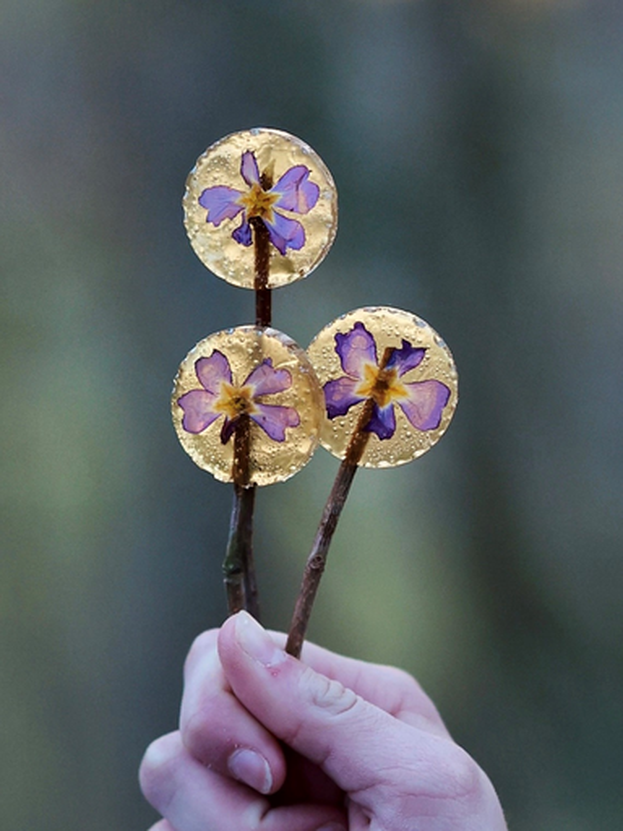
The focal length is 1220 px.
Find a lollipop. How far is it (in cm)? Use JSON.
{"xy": [252, 367], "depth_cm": 28.0}
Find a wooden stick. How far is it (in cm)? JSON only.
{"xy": [328, 526], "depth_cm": 28.6}
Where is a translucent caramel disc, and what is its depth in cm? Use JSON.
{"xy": [250, 198], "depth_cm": 28.1}
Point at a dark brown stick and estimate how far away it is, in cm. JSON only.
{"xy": [240, 453], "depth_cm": 28.5}
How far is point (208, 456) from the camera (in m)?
0.287
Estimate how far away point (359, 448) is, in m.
0.287
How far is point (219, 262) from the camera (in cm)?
28.7
